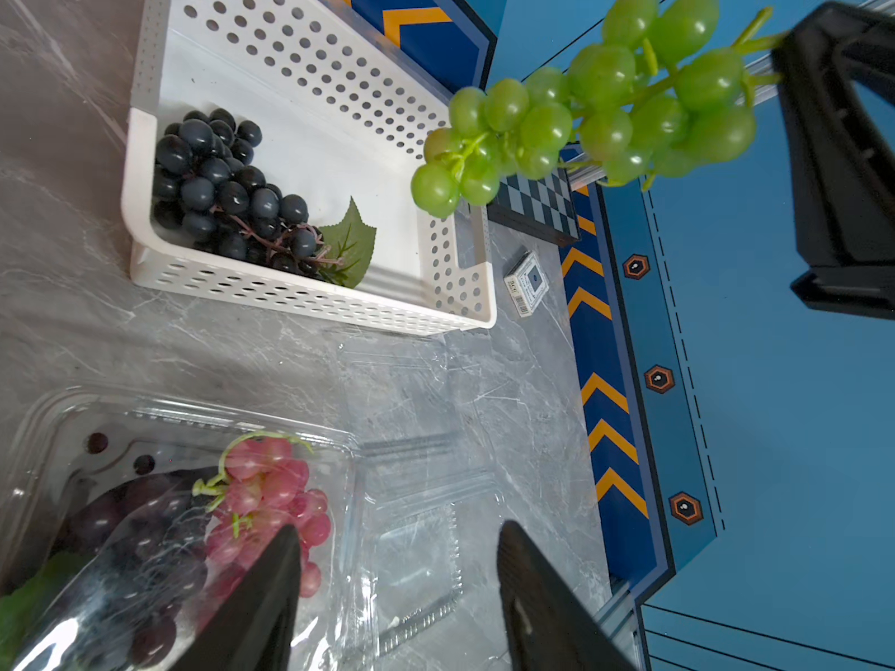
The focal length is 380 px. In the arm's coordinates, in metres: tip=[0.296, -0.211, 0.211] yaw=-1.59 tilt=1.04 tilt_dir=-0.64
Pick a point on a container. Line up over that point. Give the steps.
Container: at (95, 548)
Going straight down, the gripper lands at: (214, 502)
Error right in the picture ≈ -0.045 m
Error up in the picture ≈ -0.014 m
Picture right, in the arm's axes = (cos(yaw), sin(yaw)) = (cos(-1.59), sin(-1.59)) = (-0.019, -1.000)
Picture up, in the arm's axes = (-sin(yaw), cos(yaw)) = (1.000, -0.019)
Move = error right · picture right + error up · picture up = -0.045 · (-0.019, -1.000) + (-0.014) · (1.000, -0.019) = (-0.013, 0.045) m
Goal = tip + move = (0.296, -0.211) + (-0.013, 0.045) = (0.283, -0.166) m
Distance to move = √((-0.013)² + 0.045²) = 0.047 m
Lined up to begin with (within 0.02 m)? 0.047 ≥ 0.02, so no
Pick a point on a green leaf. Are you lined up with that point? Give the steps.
Green leaf: at (353, 239)
Going straight down, the gripper lands at: (214, 502)
Error right in the picture ≈ 0.081 m
Error up in the picture ≈ 0.173 m
Picture right, in the arm's axes = (cos(yaw), sin(yaw)) = (cos(-1.59), sin(-1.59)) = (-0.019, -1.000)
Picture up, in the arm's axes = (-sin(yaw), cos(yaw)) = (1.000, -0.019)
Move = error right · picture right + error up · picture up = 0.081 · (-0.019, -1.000) + 0.173 · (1.000, -0.019) = (0.171, -0.084) m
Goal = tip + move = (0.296, -0.211) + (0.171, -0.084) = (0.467, -0.295) m
Distance to move = √(0.171² + (-0.084)²) = 0.191 m
Lined up (within 0.02 m)? 0.191 ≥ 0.02, so no
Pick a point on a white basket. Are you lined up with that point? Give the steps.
White basket: at (274, 61)
Going straight down, the gripper lands at: (214, 502)
Error right in the picture ≈ 0.013 m
Error up in the picture ≈ 0.310 m
Picture right, in the arm's axes = (cos(yaw), sin(yaw)) = (cos(-1.59), sin(-1.59)) = (-0.019, -1.000)
Picture up, in the arm's axes = (-sin(yaw), cos(yaw)) = (1.000, -0.019)
Move = error right · picture right + error up · picture up = 0.013 · (-0.019, -1.000) + 0.310 · (1.000, -0.019) = (0.310, -0.019) m
Goal = tip + move = (0.296, -0.211) + (0.310, -0.019) = (0.606, -0.230) m
Distance to move = √(0.310² + (-0.019)²) = 0.311 m
Lined up (within 0.02 m)? 0.311 ≥ 0.02, so no
